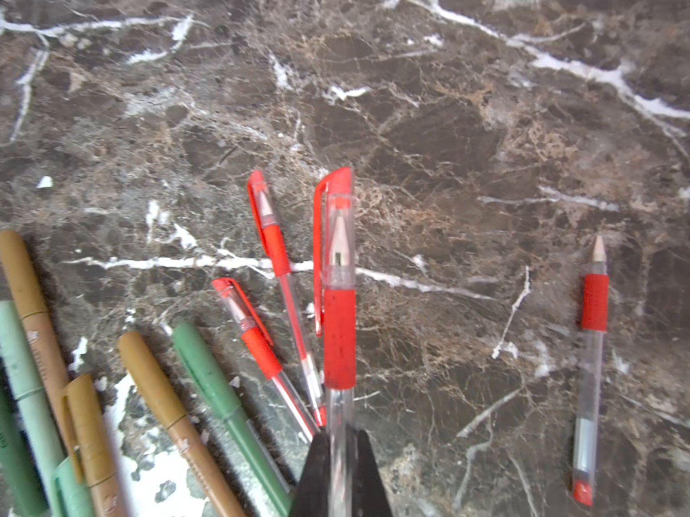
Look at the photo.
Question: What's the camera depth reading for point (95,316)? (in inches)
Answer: 7.2 in

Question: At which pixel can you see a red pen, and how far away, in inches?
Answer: (339,349), 3.5 in

